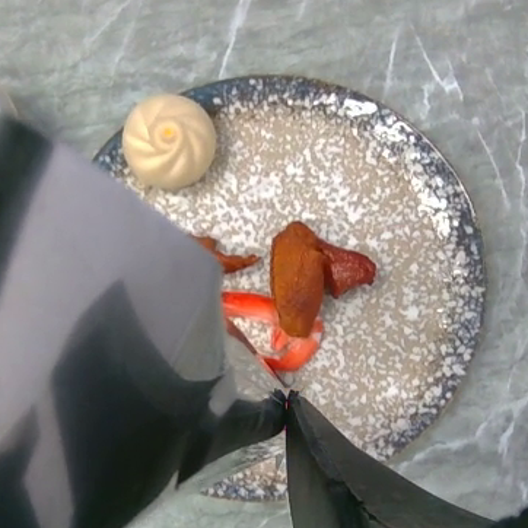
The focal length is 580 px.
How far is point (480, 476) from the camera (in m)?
0.355
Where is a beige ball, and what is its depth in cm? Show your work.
Location: (169, 137)
Edge pixels: (169, 95), (169, 190)
Apparent span = 190 - 95 = 95 px
Real span ≈ 5.7 cm
Distance = focal length * real span / apparent span = 580 * 5.7 / 95 = 34.8 cm
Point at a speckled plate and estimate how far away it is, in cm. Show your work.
Location: (315, 152)
Edge pixels: (206, 86), (461, 379)
Apparent span = sqrt((461 - 206)^2 + (379 - 86)^2) = 388 px
Real span ≈ 24.8 cm
Distance = focal length * real span / apparent span = 580 * 24.8 / 388 = 37.1 cm
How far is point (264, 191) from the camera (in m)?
0.379
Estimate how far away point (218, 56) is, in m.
0.403
